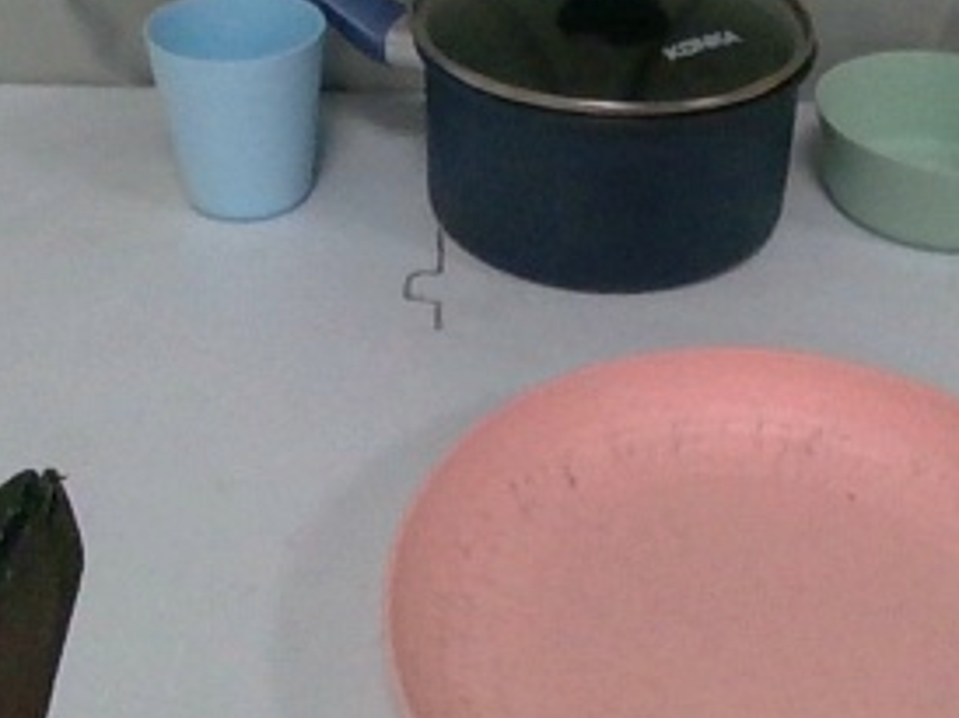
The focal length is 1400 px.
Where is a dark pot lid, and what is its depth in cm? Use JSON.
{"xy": [708, 33], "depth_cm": 57.3}
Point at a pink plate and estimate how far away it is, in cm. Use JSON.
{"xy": [785, 663], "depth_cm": 41.6}
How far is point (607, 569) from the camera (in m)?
0.449
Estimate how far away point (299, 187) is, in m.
0.633
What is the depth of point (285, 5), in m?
0.634
